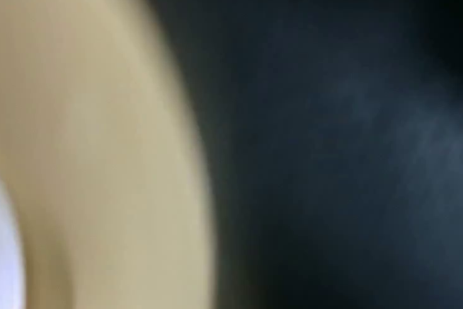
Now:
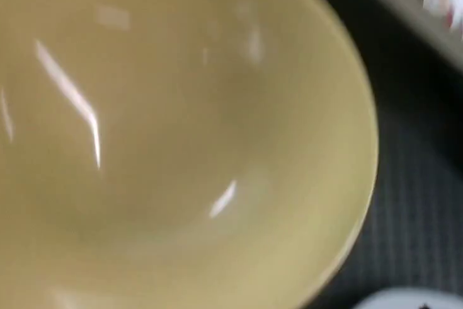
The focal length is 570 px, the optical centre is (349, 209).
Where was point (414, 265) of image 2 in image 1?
[419, 247]
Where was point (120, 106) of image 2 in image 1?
out of view
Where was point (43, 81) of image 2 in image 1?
out of view
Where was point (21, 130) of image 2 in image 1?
out of view
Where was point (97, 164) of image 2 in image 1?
out of view
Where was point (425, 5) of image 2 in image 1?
out of view
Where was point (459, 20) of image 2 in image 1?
out of view
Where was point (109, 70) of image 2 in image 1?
out of view
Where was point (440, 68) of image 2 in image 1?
out of view
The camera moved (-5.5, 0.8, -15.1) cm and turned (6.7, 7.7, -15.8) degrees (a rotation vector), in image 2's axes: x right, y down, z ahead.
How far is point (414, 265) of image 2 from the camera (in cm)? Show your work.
Same point in image 1: (419, 247)
Lens distortion: small
Without the rotation = (419, 247) rotated by (-6.7, -7.7, 15.8) degrees = (321, 321)
Disparity in x = 321 - 414 = -93 px
Pixels from centre = 321 - 349 = -28 px
Depth = (focal length * move right - pixels from centre * move ahead) / disparity = (570 * (-5.5) - (-28) * (-15.1)) / (-93) = (-3135 - 422.8) / (-93) = -3557.8 / (-93) = 38.3 cm
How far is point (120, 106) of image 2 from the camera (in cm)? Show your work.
Same point in image 1: out of view, so can't triangulate
Depth by eye ≈ 33.3 cm
